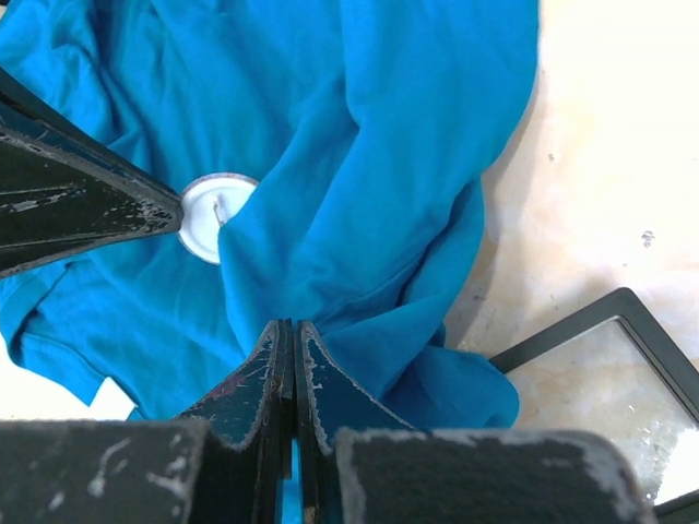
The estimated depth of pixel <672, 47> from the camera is 18 centimeters.
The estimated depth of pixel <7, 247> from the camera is 15 centimeters.
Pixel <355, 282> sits 17 centimeters from the camera.
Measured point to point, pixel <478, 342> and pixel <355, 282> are 5 centimeters apart.
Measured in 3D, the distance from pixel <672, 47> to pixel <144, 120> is 26 centimeters.
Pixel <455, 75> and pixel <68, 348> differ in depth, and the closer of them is pixel <455, 75>.
